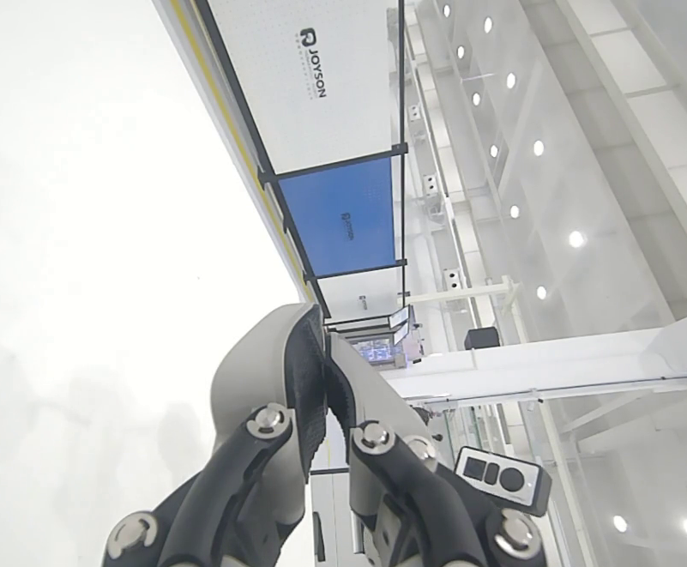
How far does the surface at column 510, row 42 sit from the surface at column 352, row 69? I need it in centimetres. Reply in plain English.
Somewhere around 374 centimeters.
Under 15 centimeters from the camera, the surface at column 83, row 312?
no
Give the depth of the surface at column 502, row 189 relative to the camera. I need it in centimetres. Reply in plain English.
Looks like 521 centimeters.
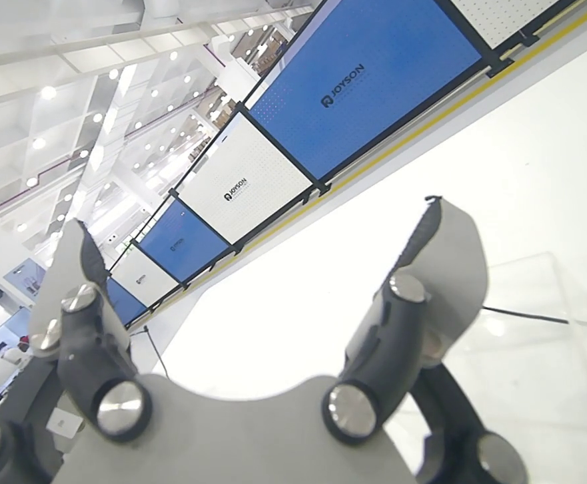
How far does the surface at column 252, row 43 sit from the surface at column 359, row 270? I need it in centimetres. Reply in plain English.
Somewhere around 1007 centimeters.
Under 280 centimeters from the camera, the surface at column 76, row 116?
no
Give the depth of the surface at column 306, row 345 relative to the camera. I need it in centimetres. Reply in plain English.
Looks like 37 centimeters.
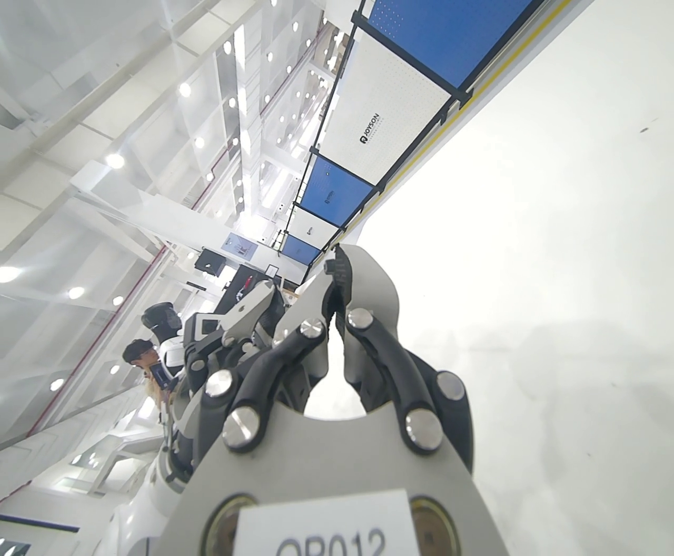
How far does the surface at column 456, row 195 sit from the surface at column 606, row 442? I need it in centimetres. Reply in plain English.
Somewhere around 27 centimeters.
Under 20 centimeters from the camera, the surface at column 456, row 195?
no
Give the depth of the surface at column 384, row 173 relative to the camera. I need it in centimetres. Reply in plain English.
Looks like 288 centimeters.
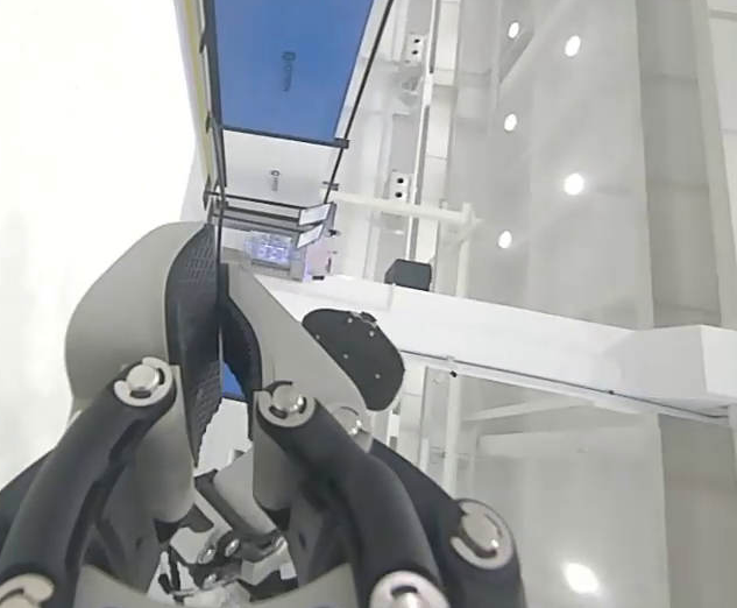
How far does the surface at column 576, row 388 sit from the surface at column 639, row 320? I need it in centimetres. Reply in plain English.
Somewhere around 69 centimeters.
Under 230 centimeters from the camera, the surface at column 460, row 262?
no
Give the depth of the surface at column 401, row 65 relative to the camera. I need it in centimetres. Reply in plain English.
Looks like 553 centimeters.
